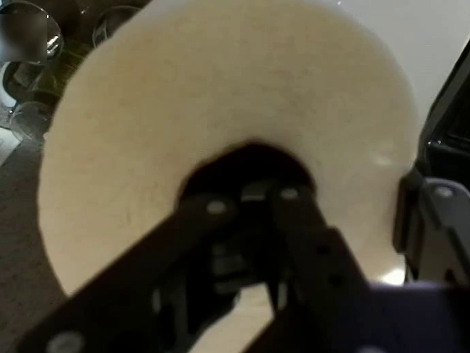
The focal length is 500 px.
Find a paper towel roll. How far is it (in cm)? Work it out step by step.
Location: (235, 70)
Opposite edges: (45, 148), (418, 130)
Size in pixels = √((418 − 45)² + (148 − 130)²) = 373 px
Real size ≈ 9.9 cm
Depth = focal length × real size ÷ size in pixels = 500 × 9.9 ÷ 373 = 13.3 cm
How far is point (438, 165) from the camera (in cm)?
75.0
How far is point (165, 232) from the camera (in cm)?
11.0
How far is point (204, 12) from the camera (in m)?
0.121
